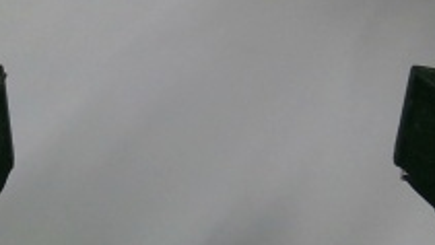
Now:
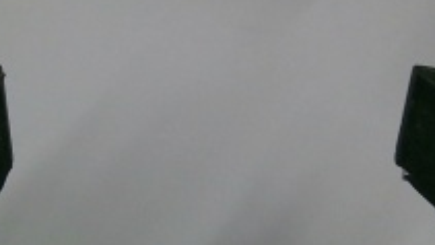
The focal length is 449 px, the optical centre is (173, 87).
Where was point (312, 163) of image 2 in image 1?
[311, 198]
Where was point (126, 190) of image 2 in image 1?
[116, 219]
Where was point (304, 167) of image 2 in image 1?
[303, 202]
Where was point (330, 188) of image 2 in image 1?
[330, 225]
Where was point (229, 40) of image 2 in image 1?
[230, 59]
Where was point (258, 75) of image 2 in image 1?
[259, 99]
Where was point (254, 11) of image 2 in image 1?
[257, 29]
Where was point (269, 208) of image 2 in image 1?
out of view
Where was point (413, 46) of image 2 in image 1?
hidden
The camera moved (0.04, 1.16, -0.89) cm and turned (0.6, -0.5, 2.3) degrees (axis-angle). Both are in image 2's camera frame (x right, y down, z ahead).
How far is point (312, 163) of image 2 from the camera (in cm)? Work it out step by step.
Same point in image 1: (311, 198)
Lens distortion: small
Without the rotation = (311, 198) rotated by (-0.6, 0.5, -2.3) degrees = (320, 198)
Shift in y = 198 - 163 = 35 px
Pixels from centre = 198 - 87 = 111 px
Depth = (focal length · move down - pixels from centre · move ahead) / shift = (449 · 1.16 - 111 · (-0.89)) / 35 = (520.84 - (-98.79)) / 35 = 619.63 / 35 = 17.7 cm
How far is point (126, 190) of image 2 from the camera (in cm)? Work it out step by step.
Same point in image 1: (116, 219)
Lens distortion: small
Without the rotation = (116, 219) rotated by (-0.6, 0.5, -2.3) degrees = (125, 226)
Shift in y = 226 - 190 = 36 px
Pixels from centre = 226 - 87 = 139 px
Depth = (focal length · move down - pixels from centre · move ahead) / shift = (449 · 1.16 - 139 · (-0.89)) / 36 = (520.84 - (-123.71)) / 36 = 644.55 / 36 = 17.9 cm
